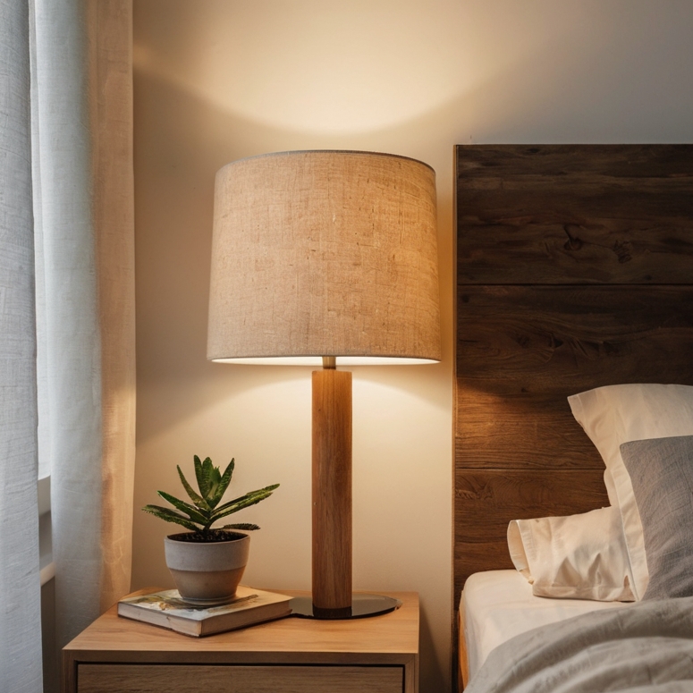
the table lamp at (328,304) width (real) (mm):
283
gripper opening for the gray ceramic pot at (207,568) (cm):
9.5
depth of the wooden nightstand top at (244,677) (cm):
159.8
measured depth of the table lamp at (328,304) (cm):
162.3
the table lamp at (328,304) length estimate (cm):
58.0
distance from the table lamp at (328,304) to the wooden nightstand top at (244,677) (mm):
465
